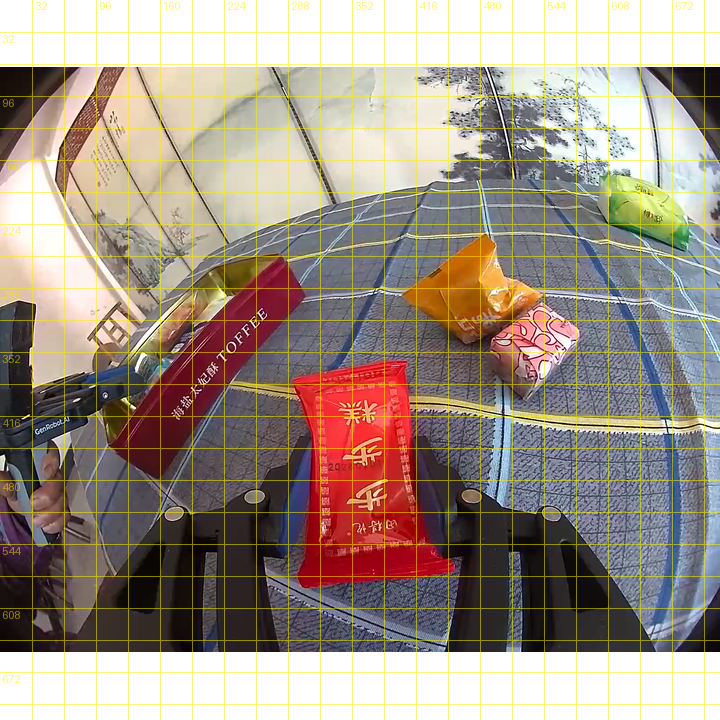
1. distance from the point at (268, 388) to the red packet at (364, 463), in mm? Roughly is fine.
114
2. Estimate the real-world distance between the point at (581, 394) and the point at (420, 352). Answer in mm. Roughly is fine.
102
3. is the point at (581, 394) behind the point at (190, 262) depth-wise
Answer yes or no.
no
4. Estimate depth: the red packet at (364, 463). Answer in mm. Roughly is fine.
110
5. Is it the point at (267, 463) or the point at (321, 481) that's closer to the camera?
point at (321, 481)
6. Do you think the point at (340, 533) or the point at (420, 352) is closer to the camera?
point at (340, 533)
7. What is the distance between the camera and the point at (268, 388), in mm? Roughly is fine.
197
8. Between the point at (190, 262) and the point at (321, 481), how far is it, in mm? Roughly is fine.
1486
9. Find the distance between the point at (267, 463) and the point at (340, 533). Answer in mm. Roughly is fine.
75
